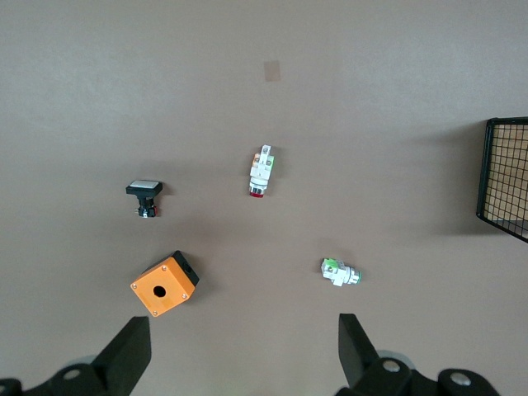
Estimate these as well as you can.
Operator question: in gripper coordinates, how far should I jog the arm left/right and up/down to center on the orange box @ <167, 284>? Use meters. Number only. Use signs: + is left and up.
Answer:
[0.153, -0.105]
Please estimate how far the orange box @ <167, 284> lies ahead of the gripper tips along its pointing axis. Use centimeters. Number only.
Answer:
35.3
